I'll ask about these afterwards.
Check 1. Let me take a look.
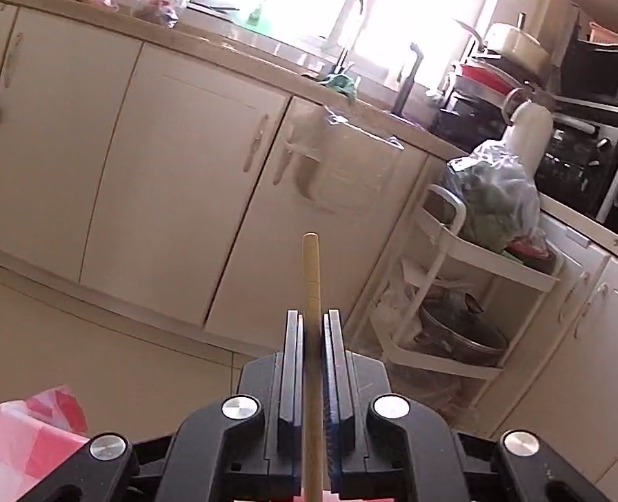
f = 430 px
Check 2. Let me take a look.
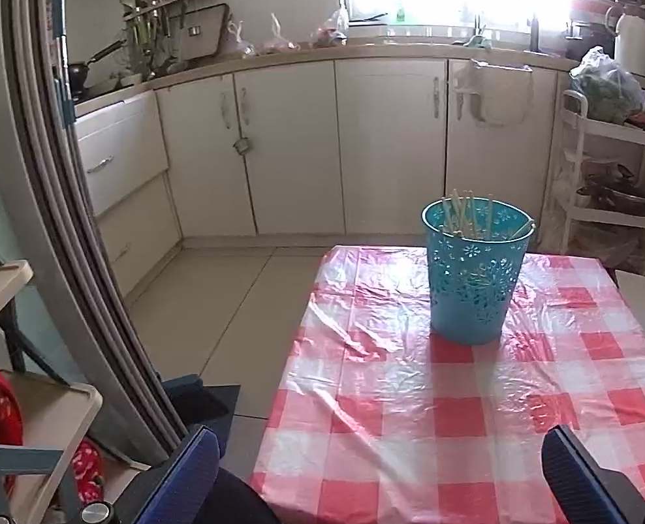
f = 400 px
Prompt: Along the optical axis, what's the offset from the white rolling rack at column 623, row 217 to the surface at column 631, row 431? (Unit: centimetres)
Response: approximately -76.9 centimetres

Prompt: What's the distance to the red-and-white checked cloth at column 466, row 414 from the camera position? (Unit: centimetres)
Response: approximately 42.5 centimetres

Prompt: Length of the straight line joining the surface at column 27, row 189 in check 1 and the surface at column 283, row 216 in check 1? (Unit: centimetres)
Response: approximately 74.6 centimetres

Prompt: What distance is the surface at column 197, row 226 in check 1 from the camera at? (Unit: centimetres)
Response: approximately 111.1 centimetres

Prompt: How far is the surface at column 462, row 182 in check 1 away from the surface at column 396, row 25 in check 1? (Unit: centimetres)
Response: approximately 93.7 centimetres

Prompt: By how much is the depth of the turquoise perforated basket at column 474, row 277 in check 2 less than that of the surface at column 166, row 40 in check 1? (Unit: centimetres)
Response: 43.2 centimetres

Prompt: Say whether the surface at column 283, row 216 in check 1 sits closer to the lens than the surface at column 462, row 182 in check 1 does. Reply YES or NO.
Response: NO

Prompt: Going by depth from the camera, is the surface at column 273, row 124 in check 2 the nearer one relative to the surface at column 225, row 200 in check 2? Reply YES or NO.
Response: YES

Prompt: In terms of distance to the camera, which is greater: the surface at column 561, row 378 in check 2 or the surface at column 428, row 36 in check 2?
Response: the surface at column 428, row 36 in check 2

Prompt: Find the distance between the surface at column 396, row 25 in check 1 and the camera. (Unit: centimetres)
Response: approximately 151.4 centimetres

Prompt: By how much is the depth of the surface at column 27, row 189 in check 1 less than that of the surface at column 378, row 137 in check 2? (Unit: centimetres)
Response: 45.4 centimetres

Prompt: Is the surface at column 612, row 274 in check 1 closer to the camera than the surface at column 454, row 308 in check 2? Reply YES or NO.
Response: NO

